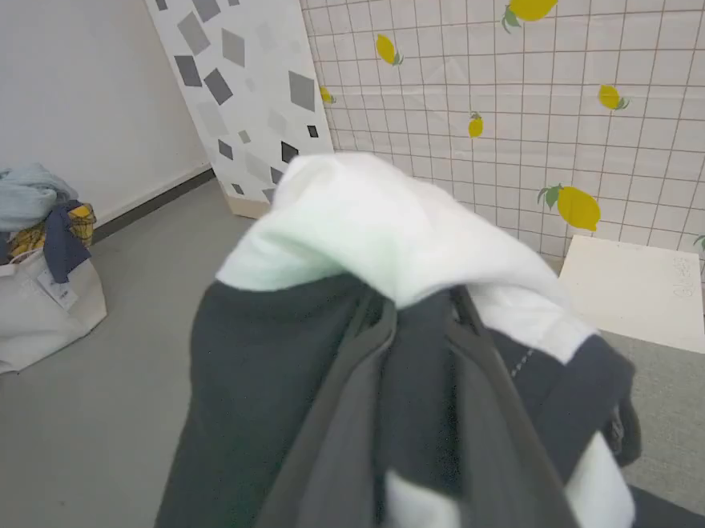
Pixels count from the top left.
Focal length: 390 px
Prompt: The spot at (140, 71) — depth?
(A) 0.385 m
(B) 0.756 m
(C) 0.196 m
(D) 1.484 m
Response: D

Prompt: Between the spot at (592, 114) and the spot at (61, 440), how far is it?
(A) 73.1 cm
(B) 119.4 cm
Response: B

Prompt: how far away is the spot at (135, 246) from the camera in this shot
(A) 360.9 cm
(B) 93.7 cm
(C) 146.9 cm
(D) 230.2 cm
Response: C

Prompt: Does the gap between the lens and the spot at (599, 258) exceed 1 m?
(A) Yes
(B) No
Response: B

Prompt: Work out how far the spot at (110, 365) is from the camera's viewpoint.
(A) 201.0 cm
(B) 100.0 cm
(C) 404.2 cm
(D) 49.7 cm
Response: B

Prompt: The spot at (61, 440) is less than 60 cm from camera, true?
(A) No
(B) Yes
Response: A

